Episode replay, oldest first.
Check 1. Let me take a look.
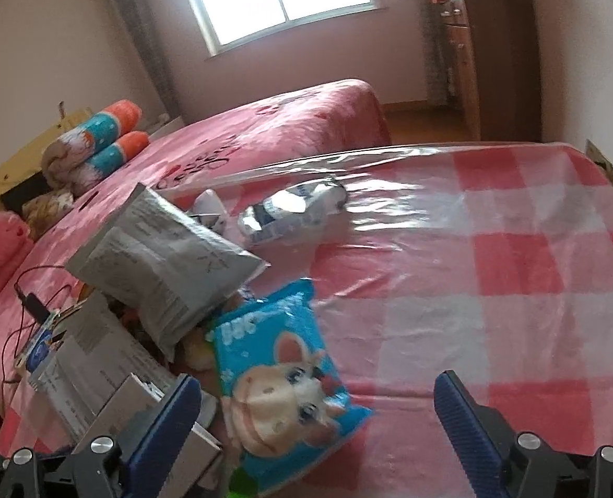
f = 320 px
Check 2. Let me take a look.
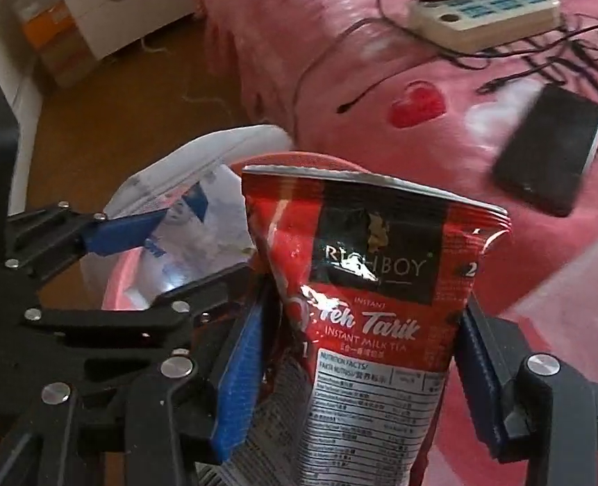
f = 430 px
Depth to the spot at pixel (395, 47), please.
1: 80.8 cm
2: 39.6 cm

2

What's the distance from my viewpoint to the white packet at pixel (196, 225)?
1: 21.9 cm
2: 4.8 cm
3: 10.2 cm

1

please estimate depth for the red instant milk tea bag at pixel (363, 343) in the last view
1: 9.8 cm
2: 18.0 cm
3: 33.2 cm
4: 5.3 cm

1

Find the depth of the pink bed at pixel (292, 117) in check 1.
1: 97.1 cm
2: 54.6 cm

1

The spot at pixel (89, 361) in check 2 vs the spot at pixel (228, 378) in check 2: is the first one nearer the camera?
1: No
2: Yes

1

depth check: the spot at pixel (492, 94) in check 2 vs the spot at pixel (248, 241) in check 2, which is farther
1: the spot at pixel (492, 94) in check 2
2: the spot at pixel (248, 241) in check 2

1

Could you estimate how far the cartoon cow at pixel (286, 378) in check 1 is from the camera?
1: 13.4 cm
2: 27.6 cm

1

